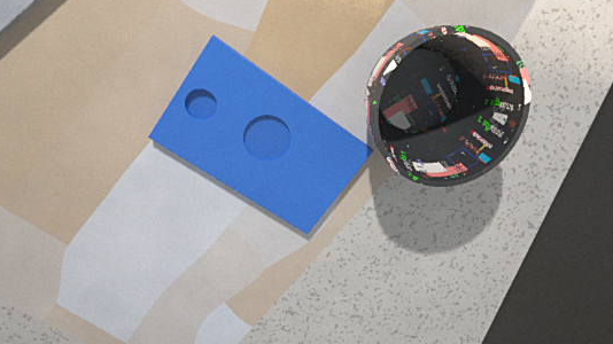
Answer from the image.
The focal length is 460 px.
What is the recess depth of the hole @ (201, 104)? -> 0.2 inches
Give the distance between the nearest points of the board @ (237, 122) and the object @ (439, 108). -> 0.6 inches
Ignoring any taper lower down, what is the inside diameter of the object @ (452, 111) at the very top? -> 3.2 inches
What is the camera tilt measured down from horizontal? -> 70°
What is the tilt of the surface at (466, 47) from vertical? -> 15°
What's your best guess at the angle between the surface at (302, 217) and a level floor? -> 0°
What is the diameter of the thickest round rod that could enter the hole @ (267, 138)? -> 1.2 inches
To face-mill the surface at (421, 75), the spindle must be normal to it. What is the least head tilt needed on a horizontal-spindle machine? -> 90°
